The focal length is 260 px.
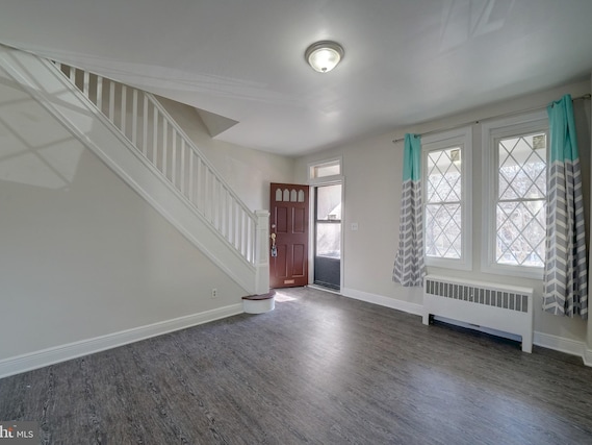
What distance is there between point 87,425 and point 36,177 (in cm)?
206

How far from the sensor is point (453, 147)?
346cm

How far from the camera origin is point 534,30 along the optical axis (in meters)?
1.89

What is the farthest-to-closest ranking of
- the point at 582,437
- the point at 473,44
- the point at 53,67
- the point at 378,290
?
the point at 378,290, the point at 53,67, the point at 473,44, the point at 582,437

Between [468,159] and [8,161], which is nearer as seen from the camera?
[8,161]

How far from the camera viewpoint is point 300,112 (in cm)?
332

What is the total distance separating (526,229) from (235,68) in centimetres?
358

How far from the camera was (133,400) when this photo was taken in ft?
6.29

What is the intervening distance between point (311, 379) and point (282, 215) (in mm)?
3356

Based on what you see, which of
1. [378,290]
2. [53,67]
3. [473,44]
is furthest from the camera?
[378,290]

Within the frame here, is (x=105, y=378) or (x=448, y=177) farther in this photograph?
(x=448, y=177)

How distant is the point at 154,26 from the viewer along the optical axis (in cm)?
192

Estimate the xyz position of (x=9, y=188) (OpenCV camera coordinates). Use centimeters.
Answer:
(-242, -29, 221)

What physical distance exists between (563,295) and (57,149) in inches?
199

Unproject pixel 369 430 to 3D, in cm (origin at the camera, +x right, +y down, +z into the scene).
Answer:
(47, 133, 164)

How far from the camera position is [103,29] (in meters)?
1.96

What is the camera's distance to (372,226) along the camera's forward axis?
168 inches

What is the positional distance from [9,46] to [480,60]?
404 cm

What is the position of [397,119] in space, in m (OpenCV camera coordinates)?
(1.41, -1.42, 3.55)

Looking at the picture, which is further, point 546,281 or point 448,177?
point 448,177

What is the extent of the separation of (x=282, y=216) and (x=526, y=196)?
3.67 m

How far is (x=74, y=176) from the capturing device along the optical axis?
2.50m

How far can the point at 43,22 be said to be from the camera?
1910mm
